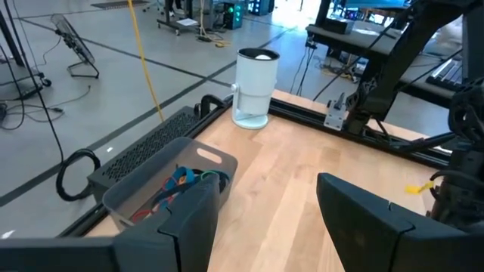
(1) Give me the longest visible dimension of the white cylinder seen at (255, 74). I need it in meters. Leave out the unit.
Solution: 0.172
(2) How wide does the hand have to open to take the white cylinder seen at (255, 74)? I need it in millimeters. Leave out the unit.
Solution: 97
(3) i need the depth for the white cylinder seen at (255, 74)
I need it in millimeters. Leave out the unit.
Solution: 583
